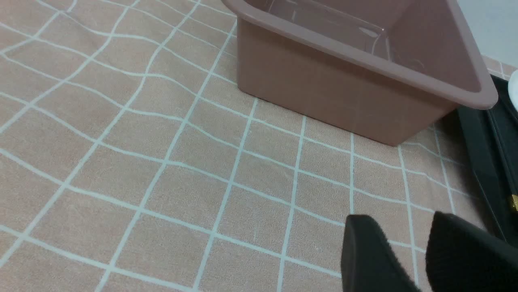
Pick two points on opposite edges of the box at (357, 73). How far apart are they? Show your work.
Physical span ~ 21.1 cm
Endpoints: (236, 73), (488, 73)
Span in pixels = 488 - 236 = 252 px
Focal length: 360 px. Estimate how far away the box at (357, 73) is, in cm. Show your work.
Distance = focal length * physical span / span in pixels = 360 * 21.1 / 252 = 30.1 cm
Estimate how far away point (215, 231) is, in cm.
23.5
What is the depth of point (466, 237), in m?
0.100
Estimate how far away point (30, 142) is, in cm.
23.6
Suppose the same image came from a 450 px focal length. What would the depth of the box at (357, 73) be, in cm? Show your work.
Distance = focal length * physical span / span in pixels = 450 * 21.1 / 252 = 37.7 cm
